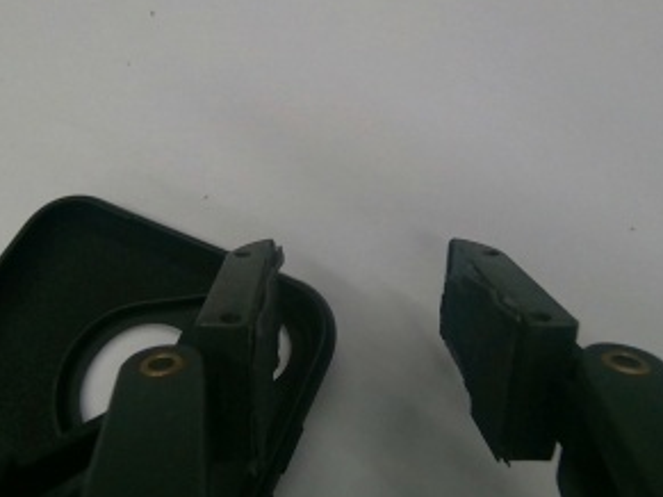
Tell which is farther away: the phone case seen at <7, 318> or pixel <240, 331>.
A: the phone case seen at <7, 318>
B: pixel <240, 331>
A
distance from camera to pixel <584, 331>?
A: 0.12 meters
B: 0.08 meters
A
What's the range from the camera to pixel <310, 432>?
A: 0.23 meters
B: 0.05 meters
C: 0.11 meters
C
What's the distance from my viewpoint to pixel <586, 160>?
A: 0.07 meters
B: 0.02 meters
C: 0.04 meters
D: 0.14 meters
D
